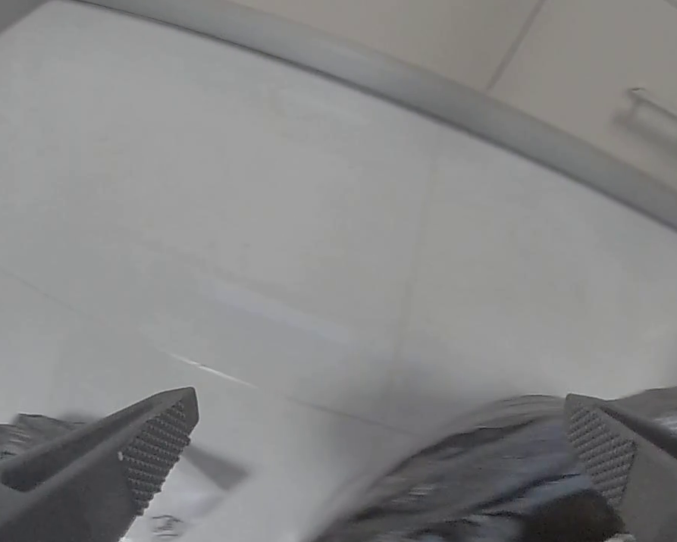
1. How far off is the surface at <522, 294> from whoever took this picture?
471 millimeters
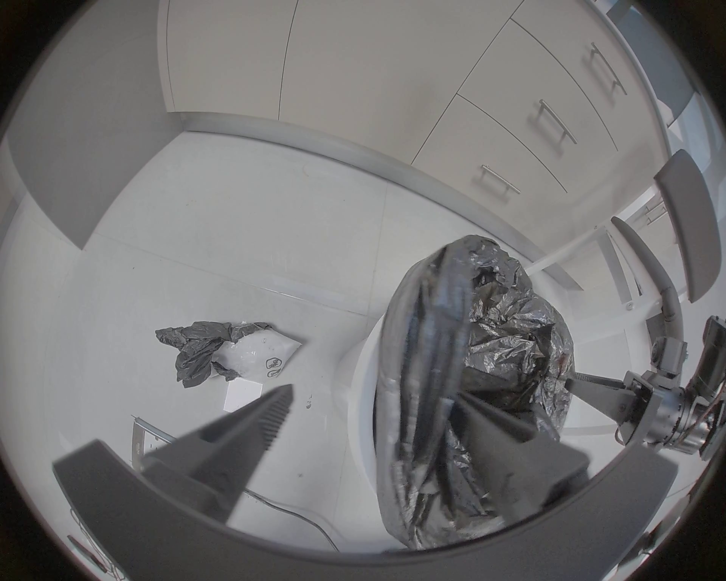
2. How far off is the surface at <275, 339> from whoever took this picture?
261 millimeters
